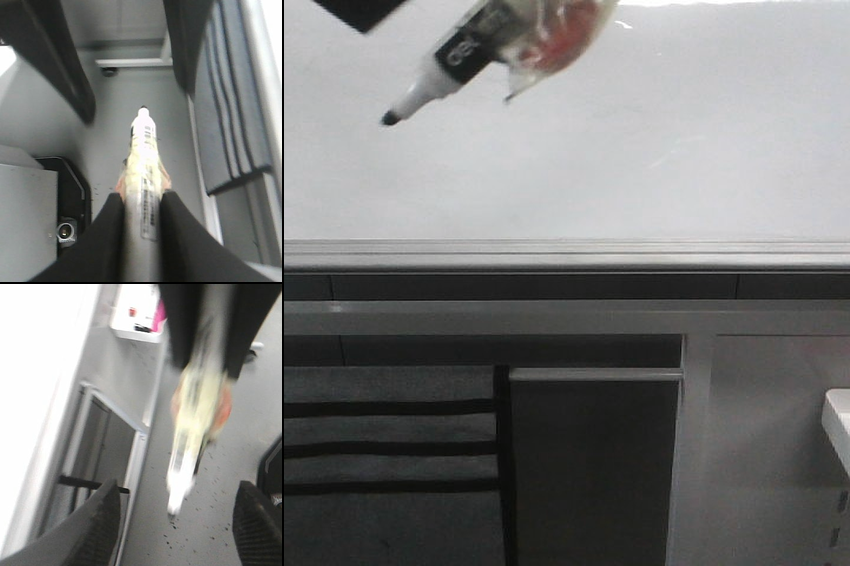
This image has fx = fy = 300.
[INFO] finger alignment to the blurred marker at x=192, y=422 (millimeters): right: 7; up: 26
